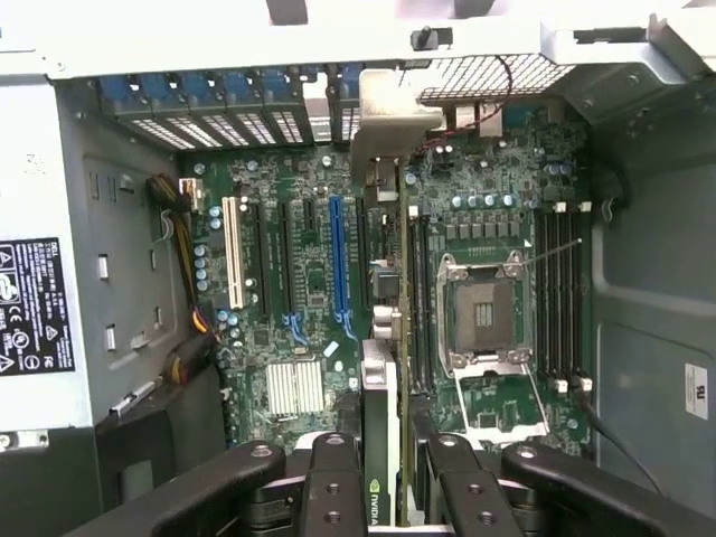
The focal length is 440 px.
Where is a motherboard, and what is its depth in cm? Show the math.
Pixel: (297, 256)
Opposite edges: (196, 279), (590, 279)
Apparent size = 590 − 196 = 394 px
Physical size ≈ 32.2 cm
Distance from the camera = focal length × physical size / apparent size = 440 × 32.2 / 394 = 36.0 cm
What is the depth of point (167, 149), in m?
0.324
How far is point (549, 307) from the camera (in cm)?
36.2
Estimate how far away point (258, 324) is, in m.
0.357
